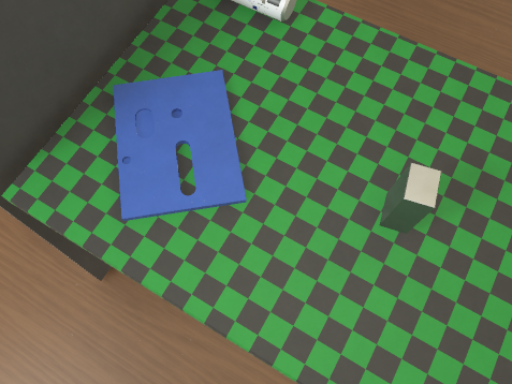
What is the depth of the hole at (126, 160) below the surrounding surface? Around 0.5 centimeters.
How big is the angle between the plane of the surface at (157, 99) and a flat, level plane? Around 0°.
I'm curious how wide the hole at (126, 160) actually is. Around 1.2 centimeters.
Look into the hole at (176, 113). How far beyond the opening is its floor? Around 0.7 centimeters.
